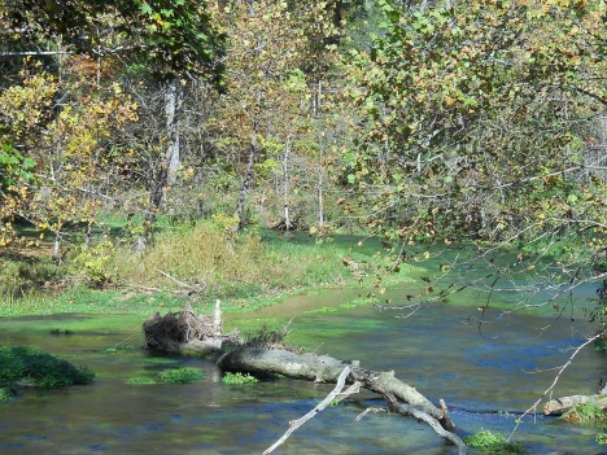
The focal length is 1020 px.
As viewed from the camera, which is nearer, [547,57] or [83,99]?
[547,57]

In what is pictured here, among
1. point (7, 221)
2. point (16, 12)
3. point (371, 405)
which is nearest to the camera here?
point (16, 12)

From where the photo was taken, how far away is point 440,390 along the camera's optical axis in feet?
60.2

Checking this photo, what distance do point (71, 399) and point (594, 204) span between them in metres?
9.15

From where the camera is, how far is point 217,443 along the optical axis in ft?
48.7

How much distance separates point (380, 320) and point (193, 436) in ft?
39.9

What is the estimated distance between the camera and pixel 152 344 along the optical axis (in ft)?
72.9

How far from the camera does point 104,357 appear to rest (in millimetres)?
20968

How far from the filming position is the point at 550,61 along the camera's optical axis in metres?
13.5

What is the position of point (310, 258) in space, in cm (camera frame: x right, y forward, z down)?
(25, 3544, 108)

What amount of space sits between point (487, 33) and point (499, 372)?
27.8ft

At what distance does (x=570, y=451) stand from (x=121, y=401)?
7.39 meters

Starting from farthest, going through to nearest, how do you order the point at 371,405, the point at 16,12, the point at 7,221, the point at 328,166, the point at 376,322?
the point at 328,166, the point at 7,221, the point at 376,322, the point at 371,405, the point at 16,12

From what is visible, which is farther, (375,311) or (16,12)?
(375,311)

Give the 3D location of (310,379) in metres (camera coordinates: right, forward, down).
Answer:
(0.14, 19.38, 2.88)

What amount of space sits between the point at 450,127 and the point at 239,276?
17.4 m

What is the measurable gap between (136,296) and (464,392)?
12738 mm

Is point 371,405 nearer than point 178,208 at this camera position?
Yes

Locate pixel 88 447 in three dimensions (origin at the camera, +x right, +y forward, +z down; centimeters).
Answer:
(-303, 1451, 311)

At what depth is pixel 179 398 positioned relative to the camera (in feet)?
57.9

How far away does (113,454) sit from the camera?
14.2m

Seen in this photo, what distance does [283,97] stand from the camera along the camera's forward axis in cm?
4068

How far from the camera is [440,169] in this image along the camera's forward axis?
1494cm
